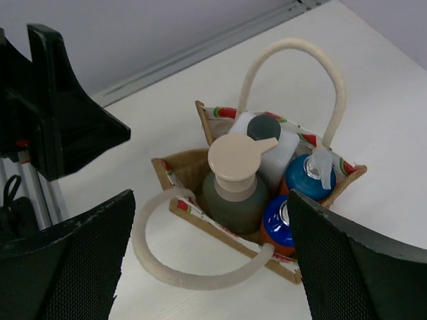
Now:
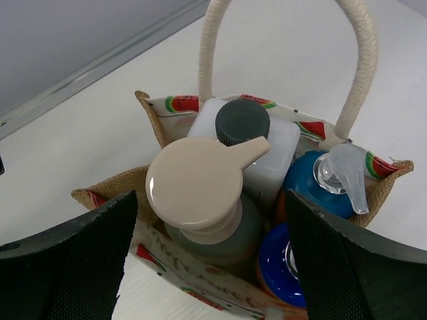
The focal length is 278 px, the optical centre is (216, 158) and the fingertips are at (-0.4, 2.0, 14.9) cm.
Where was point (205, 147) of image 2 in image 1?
[242, 139]
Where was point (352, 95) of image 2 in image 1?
[332, 121]
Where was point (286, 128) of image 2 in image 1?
[291, 137]
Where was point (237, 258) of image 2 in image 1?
[248, 216]
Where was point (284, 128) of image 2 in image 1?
[289, 136]
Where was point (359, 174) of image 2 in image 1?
[329, 167]
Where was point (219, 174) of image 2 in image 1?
[248, 155]
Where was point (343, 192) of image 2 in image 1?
[319, 178]
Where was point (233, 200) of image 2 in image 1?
[254, 170]
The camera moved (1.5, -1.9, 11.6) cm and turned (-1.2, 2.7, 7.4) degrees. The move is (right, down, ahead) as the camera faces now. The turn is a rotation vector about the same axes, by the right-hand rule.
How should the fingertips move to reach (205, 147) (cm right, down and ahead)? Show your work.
In image 1: (242, 139)
Lens distortion: small
Without the rotation = (242, 139) rotated by (1.2, -2.7, -7.4) degrees = (226, 131)
Parallax in x = 226 - 205 = 21 px
Pixels from centre = 226 - 216 = 10 px
Depth = (focal length · move right - pixels from centre · move ahead) / parallax = (278 · 1.5 - 10 · 11.6) / 21 = (417 - 116) / 21 = 301 / 21 = 14.3 cm
Right of the camera = (x - centre x) · depth / focal length = (205 - 216) · 14.3 / 278 = -0.6 cm
Down from the camera = (y - centre y) · depth / focal length = (147 - 158) · 14.3 / 278 = -0.6 cm
Offset = (right, down, depth) - fingertips = (-0.6, -0.6, 14.3) - (-0.4, 2.0, 14.9) = (-0.2, -2.6, -0.6) cm
Is that point where the fingertips would close? no
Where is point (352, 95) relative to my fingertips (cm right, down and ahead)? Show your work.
In image 1: (332, 121)
Lens distortion: small
Without the rotation = (332, 121) rotated by (1.2, -2.7, -7.4) degrees = (311, 102)
Parallax in x = 311 - 352 = -41 px
Pixels from centre = 311 - 216 = 95 px
Depth = (focal length · move right - pixels from centre · move ahead) / parallax = (278 · 1.5 - 95 · 11.6) / (-41) = (417 - 1102) / (-41) = -685 / (-41) = 16.7 cm
Right of the camera = (x - centre x) · depth / focal length = (352 - 216) · 16.7 / 278 = 8.2 cm
Down from the camera = (y - centre y) · depth / focal length = (95 - 158) · 16.7 / 278 = -3.8 cm
Offset = (right, down, depth) - fingertips = (8.2, -3.8, 16.7) - (-0.4, 2.0, 14.9) = (8.6, -5.8, 1.8) cm
Is that point where the fingertips would close? no
